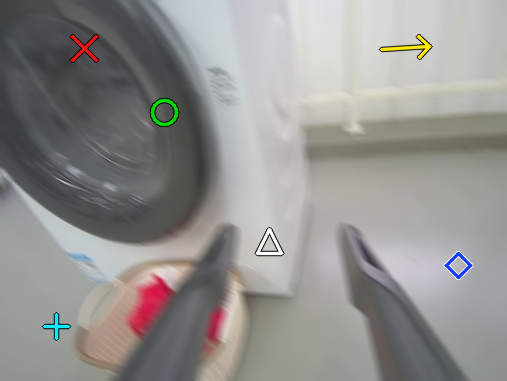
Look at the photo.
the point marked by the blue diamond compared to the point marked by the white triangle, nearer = point marked by the white triangle
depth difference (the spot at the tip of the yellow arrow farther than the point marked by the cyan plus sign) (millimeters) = 373
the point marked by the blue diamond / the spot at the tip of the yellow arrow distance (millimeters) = 990
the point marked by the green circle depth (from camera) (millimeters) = 381
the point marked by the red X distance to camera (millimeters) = 417
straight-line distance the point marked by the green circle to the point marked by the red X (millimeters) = 167
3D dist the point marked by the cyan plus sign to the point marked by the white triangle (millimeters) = 664
